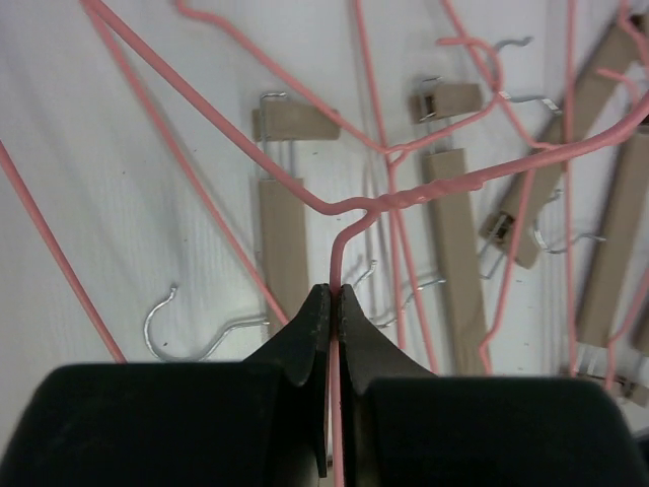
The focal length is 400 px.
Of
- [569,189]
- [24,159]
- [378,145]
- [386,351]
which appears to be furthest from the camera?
[569,189]

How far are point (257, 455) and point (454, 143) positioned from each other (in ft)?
0.974

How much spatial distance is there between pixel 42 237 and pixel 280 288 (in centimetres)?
14.1

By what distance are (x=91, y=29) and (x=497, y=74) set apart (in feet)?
0.892

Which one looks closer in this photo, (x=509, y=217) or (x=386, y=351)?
(x=386, y=351)

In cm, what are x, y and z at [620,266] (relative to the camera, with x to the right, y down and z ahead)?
(25.6, 2.0, 34.5)

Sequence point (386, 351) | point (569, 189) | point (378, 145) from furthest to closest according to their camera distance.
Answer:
point (569, 189) → point (378, 145) → point (386, 351)

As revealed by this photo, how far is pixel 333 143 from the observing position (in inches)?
10.54

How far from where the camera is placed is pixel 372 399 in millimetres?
35

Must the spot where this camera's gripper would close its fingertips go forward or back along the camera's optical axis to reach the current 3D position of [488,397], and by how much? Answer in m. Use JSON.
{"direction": "back", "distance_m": 0.118}

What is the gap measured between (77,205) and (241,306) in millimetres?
115

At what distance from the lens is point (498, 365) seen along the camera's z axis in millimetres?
338

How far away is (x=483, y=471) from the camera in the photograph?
1.11 inches

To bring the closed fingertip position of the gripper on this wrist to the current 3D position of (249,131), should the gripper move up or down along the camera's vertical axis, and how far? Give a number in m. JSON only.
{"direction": "up", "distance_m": 0.090}

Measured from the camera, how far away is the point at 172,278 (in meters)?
0.249

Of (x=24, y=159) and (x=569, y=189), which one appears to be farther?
(x=569, y=189)

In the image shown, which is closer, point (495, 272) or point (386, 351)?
point (386, 351)

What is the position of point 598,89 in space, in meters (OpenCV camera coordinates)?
(0.218, -0.125, 0.316)

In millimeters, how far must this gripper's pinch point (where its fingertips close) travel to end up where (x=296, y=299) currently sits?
115

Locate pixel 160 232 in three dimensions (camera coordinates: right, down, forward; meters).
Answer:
(-0.104, -0.007, 0.243)

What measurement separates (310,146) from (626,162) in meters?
0.278

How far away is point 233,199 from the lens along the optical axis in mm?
253

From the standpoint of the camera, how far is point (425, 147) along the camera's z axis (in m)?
0.287

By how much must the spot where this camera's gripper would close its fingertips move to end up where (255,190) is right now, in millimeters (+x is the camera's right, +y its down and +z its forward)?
(-49, -54, 107)

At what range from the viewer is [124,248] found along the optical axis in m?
0.238

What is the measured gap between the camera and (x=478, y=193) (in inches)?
12.15

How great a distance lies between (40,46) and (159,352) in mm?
187
